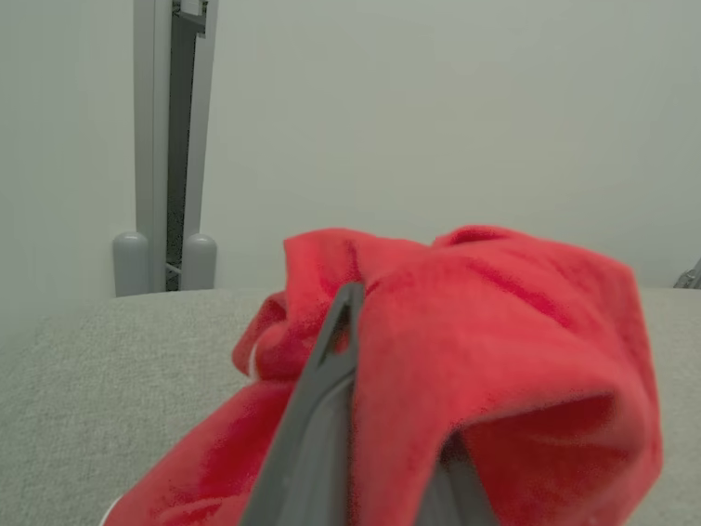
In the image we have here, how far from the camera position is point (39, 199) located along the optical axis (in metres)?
0.484

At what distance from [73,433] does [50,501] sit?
0.036 m

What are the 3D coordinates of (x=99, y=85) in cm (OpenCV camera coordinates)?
(-24.2, -17.2, 45.0)

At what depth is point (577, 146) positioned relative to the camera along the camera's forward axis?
674mm

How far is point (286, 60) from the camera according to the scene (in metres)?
0.490

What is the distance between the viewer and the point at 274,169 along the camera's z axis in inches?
21.68

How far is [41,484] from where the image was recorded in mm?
192

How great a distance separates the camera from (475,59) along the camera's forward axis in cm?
55.2

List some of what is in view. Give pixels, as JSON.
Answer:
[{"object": "red garment", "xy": [525, 333]}]

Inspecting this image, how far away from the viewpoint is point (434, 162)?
24.13 inches

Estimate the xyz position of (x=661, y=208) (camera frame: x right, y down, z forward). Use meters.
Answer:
(0.582, -0.102, 0.819)

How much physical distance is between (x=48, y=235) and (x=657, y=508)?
0.585 m

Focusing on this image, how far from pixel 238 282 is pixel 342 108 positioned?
26.3 centimetres

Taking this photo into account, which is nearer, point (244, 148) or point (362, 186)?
point (244, 148)

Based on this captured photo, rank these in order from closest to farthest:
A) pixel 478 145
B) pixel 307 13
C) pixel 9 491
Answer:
pixel 9 491 < pixel 307 13 < pixel 478 145

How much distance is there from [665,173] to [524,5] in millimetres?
445

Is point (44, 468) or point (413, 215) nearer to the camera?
point (44, 468)

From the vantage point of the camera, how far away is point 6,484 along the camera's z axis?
0.193m
